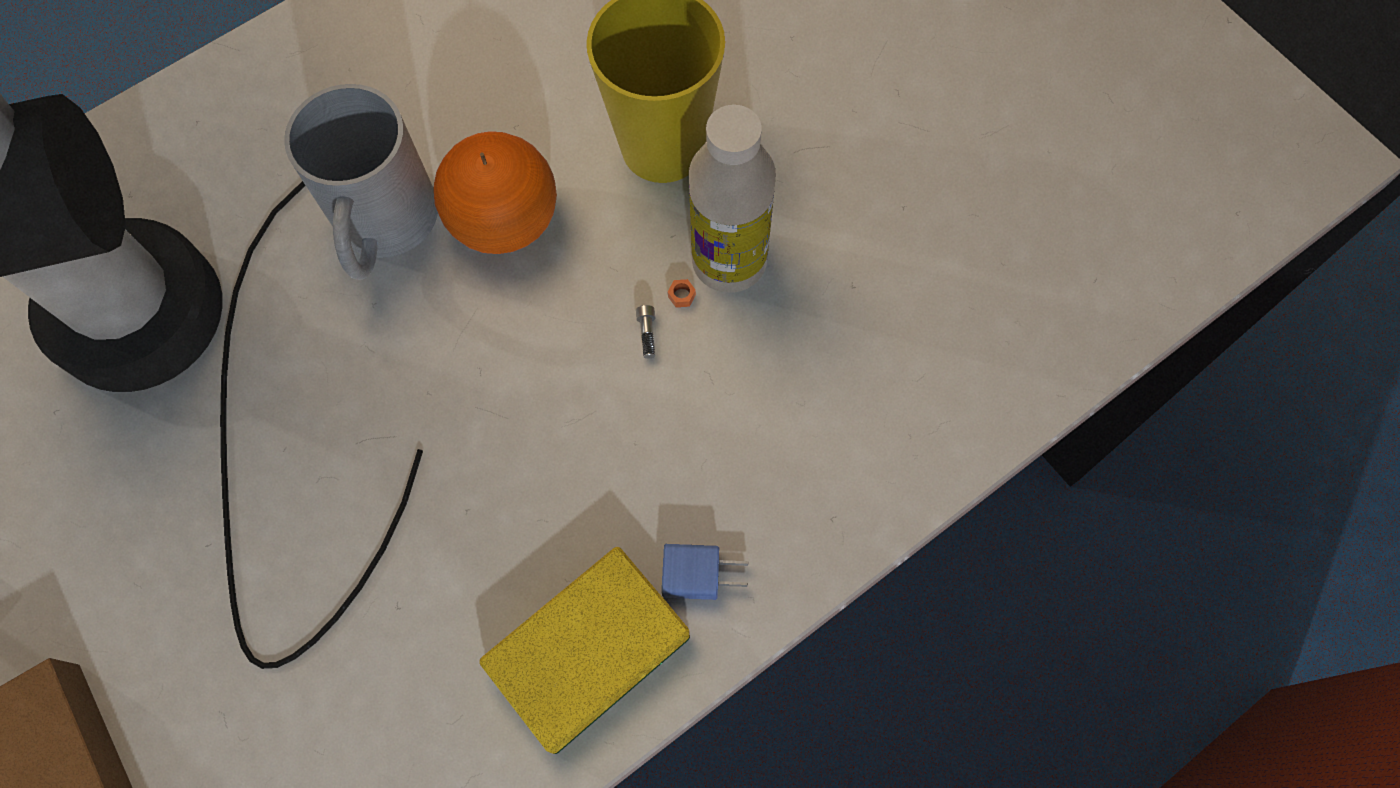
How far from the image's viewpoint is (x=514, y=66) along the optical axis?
80.4 cm

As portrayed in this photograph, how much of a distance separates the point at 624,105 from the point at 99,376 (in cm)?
36.4

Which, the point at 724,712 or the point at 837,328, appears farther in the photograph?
the point at 724,712

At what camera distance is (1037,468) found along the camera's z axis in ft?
4.988

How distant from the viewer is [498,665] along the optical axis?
2.082 ft

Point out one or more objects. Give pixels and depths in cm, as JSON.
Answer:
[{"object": "bottle", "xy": [731, 201], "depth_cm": 63.5}, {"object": "charger", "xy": [694, 571], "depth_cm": 65.9}]

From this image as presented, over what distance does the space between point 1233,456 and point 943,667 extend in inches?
19.75

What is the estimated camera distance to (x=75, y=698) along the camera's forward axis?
63.2 cm

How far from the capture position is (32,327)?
2.295 feet

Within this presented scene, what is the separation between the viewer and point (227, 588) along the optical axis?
67.6cm

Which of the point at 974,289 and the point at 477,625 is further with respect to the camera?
the point at 974,289

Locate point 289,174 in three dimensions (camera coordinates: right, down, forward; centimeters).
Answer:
(-28.5, -15.2, 77.5)

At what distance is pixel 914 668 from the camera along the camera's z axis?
1430 mm

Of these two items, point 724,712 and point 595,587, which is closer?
point 595,587

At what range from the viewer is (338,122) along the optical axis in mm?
716

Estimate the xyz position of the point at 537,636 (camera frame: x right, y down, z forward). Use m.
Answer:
(-0.093, 0.139, 0.640)

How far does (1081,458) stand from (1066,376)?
76.5 cm

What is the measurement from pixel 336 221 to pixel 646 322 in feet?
0.653
